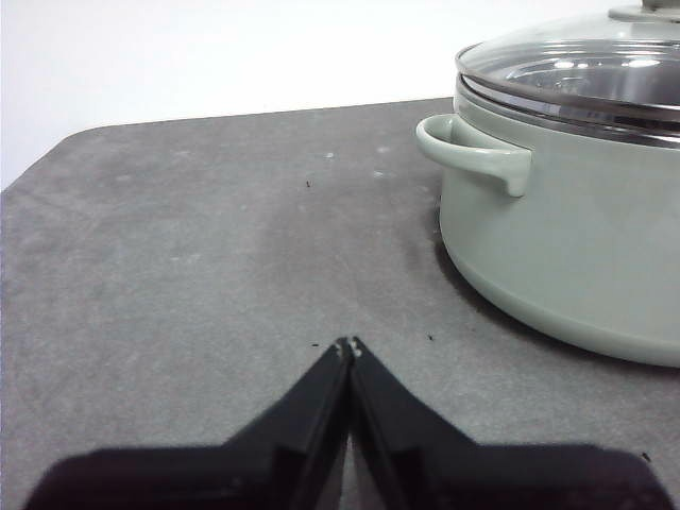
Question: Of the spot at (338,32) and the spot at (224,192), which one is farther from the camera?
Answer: the spot at (338,32)

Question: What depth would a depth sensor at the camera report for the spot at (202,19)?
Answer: 68.2 cm

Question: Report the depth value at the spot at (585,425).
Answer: 24.3 cm

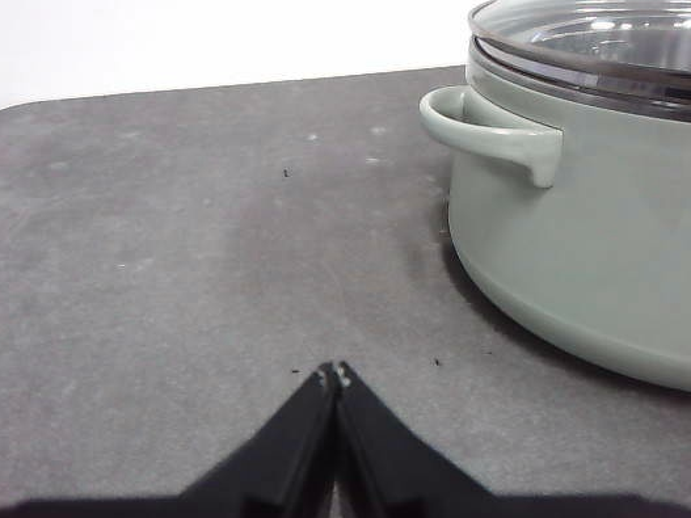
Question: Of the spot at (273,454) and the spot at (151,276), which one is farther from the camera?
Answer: the spot at (151,276)

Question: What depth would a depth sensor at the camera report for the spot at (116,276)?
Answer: 38.6 cm

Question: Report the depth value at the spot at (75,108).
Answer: 70.3 cm

